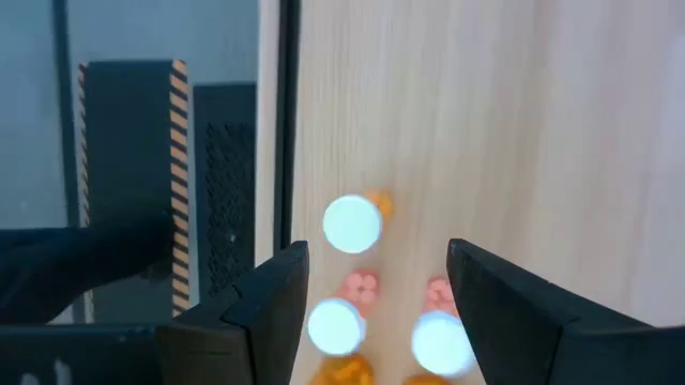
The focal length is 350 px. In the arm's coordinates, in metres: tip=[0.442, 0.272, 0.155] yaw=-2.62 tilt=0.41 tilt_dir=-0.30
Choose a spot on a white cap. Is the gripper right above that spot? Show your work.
White cap: pixel (353, 219)
Going straight down, the gripper lands at: (413, 218)
Offset right in the picture ≈ -0.021 m
Offset up in the picture ≈ 0.006 m
Picture right, in the arm's axes = (cos(yaw), sin(yaw)) = (cos(-2.62), sin(-2.62)) = (-0.867, -0.498)
Picture up, in the arm's axes = (-sin(yaw), cos(yaw)) = (0.498, -0.867)
Move = offset right × picture right + offset up × picture up = -0.021 × (-0.867, -0.498) + 0.006 × (0.498, -0.867) = (0.021, 0.005) m
Goal = tip + move = (0.442, 0.272) + (0.021, 0.005) = (0.463, 0.277) m
Distance to move = √(0.021² + 0.005²) = 0.022 m
Lined up (within 0.02 m)? 0.022 ≥ 0.02, so no
